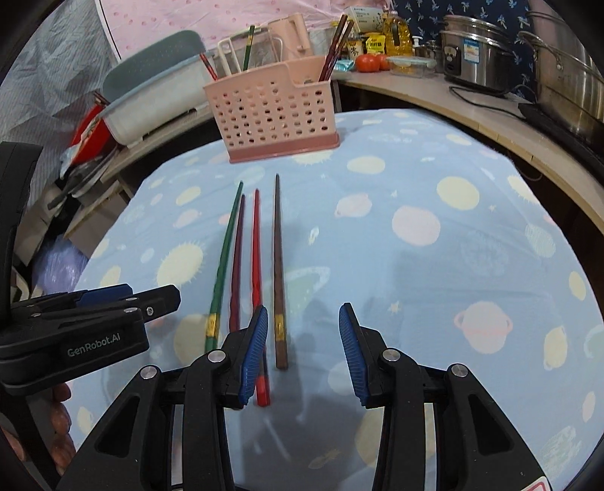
Along the camera's viewing axis, the spot at pixel 458,351 is 4.8 inches out.
Along the camera's viewing axis, the spot at pixel 480,226 is 7.1 inches out.
Along the camera's viewing axis, the spot at pixel 229,289 is 7.6 inches out.
Along the camera's viewing axis, the spot at pixel 448,159 is 10.1 inches out.
Along the camera's viewing axis, the spot at pixel 353,263 is 7.3 inches out.
Along the camera's viewing axis, the spot at pixel 336,209 is 9.1 inches out.
Taking depth into account, the spot at pixel 336,209 and the spot at pixel 448,159 are 7.4 inches apart.
The Euclidean distance from the spot at pixel 458,351 to the spot at pixel 353,263 measures 4.2 inches.
